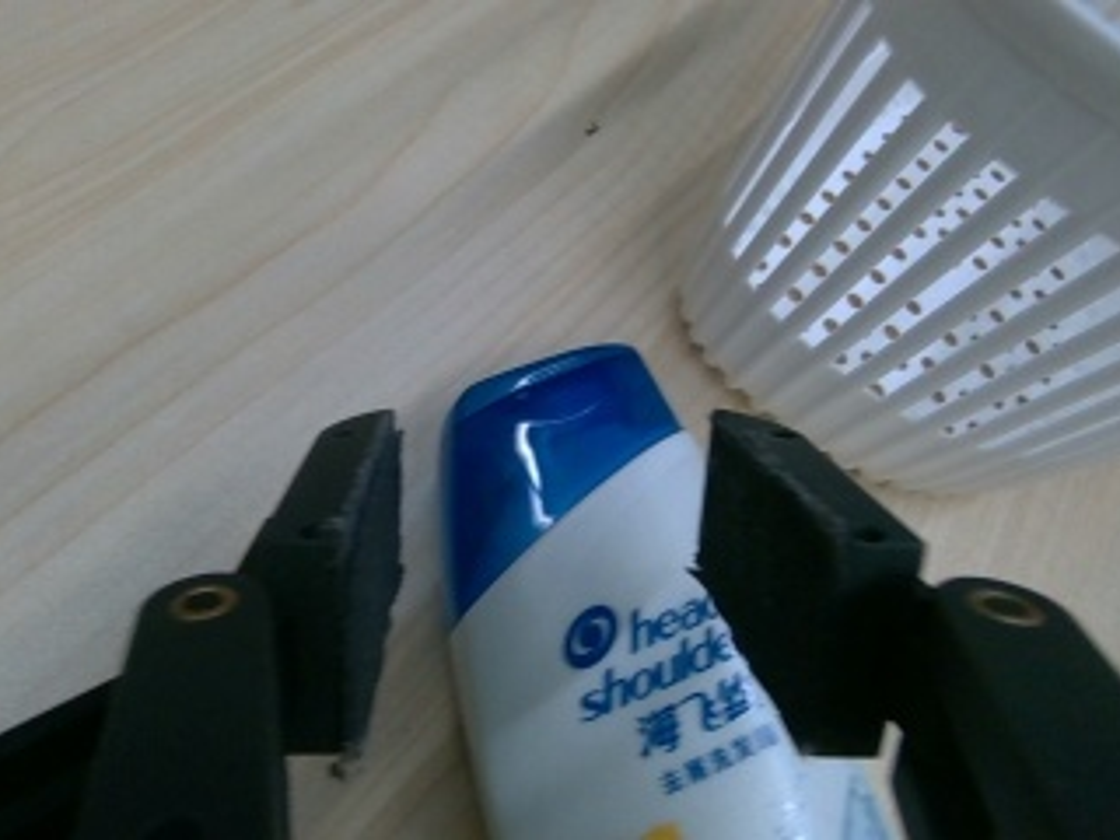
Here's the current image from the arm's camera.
When you look at this photo, can you tell me which of the two, the blue cap or the bottle, is positioned farther away from the camera that took it?
Answer: the blue cap
What is the maximum extent of the blue cap?
Answer: around 4.8 cm
